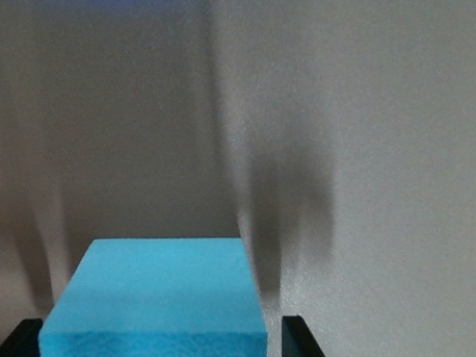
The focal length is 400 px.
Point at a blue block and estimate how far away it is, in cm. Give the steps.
Position in the image: (154, 335)
Edge pixels: (42, 330), (264, 330)
Size in pixels = 264 - 42 = 222 px
Real size ≈ 5.8 cm
Depth = focal length × real size / size in pixels = 400 × 5.8 / 222 = 10.5 cm
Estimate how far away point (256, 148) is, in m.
0.152
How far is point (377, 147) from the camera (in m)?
0.151
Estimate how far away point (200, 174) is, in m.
0.155
